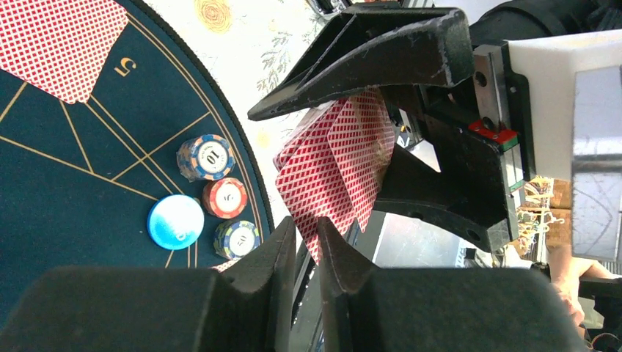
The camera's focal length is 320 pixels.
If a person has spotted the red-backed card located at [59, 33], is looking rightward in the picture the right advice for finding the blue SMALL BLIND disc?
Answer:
yes
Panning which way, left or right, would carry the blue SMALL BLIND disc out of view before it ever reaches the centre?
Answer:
right
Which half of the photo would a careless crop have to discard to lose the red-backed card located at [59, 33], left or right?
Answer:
left
